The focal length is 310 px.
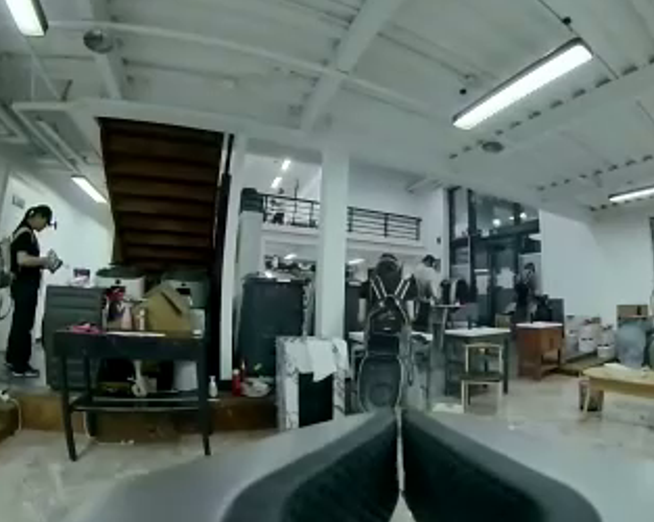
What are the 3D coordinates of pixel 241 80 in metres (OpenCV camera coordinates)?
(-0.743, -1.469, 2.404)

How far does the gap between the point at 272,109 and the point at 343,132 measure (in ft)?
2.393

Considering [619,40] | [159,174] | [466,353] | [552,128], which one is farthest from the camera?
[159,174]

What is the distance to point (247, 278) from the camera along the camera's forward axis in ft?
9.624

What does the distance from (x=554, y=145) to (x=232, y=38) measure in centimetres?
325.1

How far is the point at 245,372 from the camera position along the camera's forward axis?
2.707 meters

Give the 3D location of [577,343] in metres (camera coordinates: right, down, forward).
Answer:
(4.083, 1.405, 4.081)

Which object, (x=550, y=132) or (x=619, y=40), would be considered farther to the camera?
(x=550, y=132)

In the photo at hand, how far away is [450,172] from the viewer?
3.506 m

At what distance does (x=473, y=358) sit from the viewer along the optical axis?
2.949 metres

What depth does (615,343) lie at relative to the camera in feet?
12.074

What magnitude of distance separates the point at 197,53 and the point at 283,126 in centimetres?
97.5

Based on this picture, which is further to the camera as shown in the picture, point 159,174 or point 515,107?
point 159,174

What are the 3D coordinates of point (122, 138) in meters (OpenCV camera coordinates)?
(-2.086, -1.200, 2.883)

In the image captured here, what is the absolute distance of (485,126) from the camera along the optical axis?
267.7 cm

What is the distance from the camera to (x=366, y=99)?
100.58 inches

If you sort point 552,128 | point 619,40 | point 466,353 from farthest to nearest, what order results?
point 466,353 → point 552,128 → point 619,40

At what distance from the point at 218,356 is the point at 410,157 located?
2.820m

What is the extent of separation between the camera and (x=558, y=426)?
2033mm

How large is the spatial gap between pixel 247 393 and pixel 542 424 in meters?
2.549

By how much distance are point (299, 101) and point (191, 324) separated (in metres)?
2.096

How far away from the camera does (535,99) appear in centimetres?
211.6

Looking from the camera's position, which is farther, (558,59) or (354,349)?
(354,349)
